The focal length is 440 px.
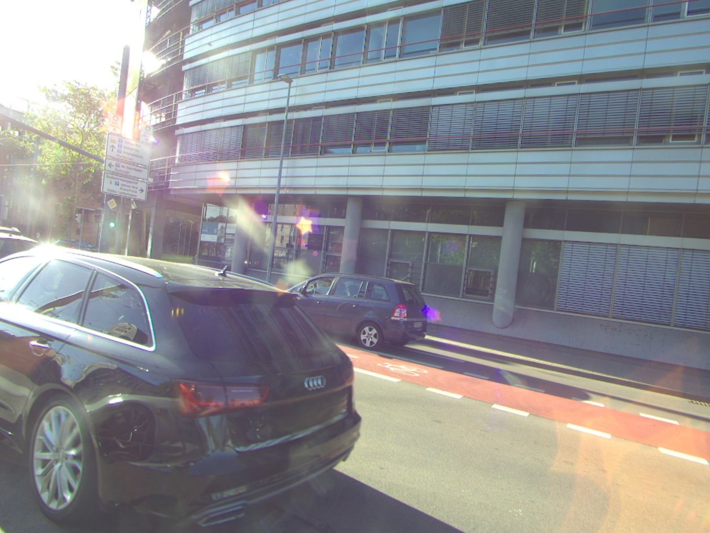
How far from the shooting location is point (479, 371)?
364 inches

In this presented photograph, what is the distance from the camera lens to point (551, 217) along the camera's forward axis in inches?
561

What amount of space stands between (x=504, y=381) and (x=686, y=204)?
27.3 feet

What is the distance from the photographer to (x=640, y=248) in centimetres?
1296

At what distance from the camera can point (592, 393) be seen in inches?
331

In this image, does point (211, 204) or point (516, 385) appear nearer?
point (516, 385)

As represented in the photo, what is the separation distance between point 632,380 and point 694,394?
112 cm

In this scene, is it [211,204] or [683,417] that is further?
[211,204]

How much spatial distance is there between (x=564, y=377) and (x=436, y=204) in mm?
7925

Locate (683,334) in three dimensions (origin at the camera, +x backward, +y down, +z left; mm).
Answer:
(-12274, 1815, -9106)

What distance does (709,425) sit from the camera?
23.6 feet

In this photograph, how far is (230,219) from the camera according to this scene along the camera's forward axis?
75.7 feet

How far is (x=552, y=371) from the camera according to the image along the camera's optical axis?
1064 centimetres

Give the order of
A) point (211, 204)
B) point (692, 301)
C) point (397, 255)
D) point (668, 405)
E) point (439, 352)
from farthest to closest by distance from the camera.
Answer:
point (211, 204) → point (397, 255) → point (692, 301) → point (439, 352) → point (668, 405)

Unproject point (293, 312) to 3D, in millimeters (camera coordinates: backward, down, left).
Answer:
(-2680, 275, 379)

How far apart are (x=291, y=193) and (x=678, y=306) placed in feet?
44.6

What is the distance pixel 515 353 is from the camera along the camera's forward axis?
1182 cm

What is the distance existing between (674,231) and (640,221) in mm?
886

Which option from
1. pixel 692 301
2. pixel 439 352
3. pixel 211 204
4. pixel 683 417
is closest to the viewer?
pixel 683 417

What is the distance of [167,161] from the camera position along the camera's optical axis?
76.9ft

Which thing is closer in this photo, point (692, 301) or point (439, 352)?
point (439, 352)

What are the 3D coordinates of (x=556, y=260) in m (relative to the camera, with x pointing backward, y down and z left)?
(-14.27, -0.17, -6.49)

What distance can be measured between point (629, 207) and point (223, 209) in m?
18.6
